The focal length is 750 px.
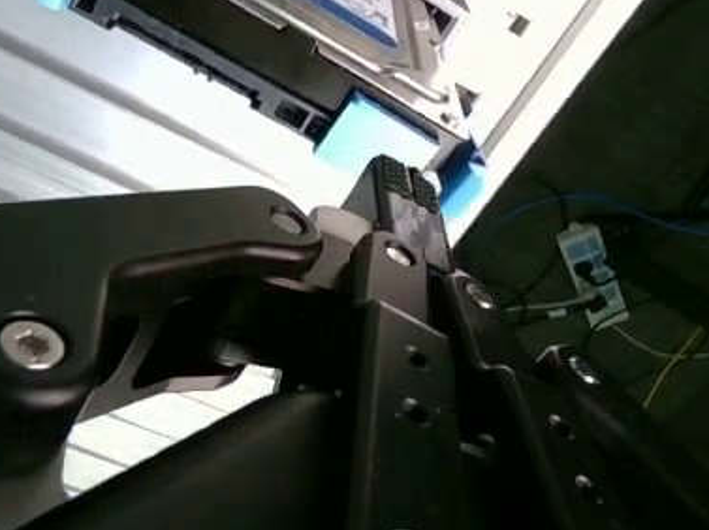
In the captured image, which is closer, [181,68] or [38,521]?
[38,521]

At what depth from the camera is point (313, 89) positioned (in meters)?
0.184

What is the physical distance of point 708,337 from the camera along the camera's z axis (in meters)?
1.489

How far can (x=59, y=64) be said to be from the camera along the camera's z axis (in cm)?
33.7

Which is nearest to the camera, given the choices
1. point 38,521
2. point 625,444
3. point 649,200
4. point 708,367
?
point 38,521

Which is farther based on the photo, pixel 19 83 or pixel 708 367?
pixel 708 367

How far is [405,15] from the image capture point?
245mm

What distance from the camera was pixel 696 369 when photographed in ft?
5.034

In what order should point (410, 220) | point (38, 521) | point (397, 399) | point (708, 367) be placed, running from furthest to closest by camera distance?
point (708, 367), point (410, 220), point (397, 399), point (38, 521)

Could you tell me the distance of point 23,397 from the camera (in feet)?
0.220

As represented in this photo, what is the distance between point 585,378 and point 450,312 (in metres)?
0.024

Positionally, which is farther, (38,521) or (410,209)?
(410,209)

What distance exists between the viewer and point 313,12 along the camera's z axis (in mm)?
192

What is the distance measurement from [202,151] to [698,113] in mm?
1098

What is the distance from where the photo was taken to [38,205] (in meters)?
0.089

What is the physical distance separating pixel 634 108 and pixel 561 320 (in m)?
0.439

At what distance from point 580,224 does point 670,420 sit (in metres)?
0.570

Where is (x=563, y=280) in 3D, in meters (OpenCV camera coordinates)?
(0.394, 0.030, 1.408)

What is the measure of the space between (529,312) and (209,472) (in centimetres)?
142.0

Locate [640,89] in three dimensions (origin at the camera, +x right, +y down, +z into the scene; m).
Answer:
(0.465, -0.286, 1.208)

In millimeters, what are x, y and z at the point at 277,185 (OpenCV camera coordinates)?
(-39, -40, 374)

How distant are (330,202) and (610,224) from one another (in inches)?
42.29

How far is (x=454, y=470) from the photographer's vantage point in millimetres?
79
